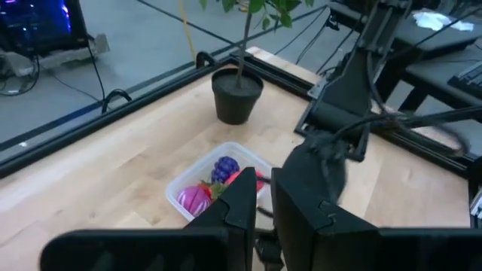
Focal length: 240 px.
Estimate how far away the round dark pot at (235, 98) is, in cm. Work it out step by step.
Actual size ~ 10.0 cm
Edge pixels: (215, 96), (259, 96)
Size in the image = 259 - 215 = 44 px
Distance from the camera = focal length * actual size / size in the image = 240 * 10.0 / 44 = 54.5 cm
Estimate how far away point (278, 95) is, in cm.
73.1
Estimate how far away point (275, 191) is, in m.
0.095
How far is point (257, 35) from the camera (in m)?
3.339
